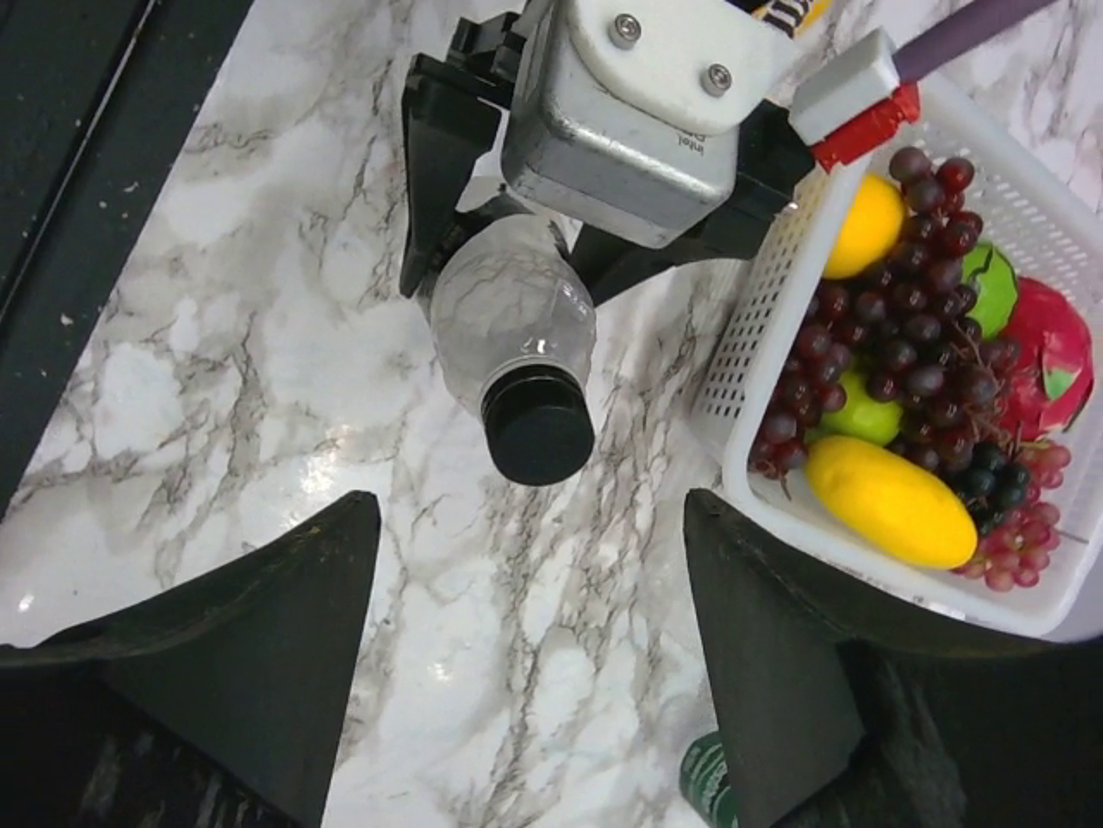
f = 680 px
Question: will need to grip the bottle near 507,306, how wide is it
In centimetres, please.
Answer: 5 centimetres

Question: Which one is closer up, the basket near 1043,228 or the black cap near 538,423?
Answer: the black cap

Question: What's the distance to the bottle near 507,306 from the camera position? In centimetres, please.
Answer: 21 centimetres

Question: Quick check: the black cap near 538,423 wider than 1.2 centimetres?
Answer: yes

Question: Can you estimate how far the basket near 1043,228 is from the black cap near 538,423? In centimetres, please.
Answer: 43 centimetres

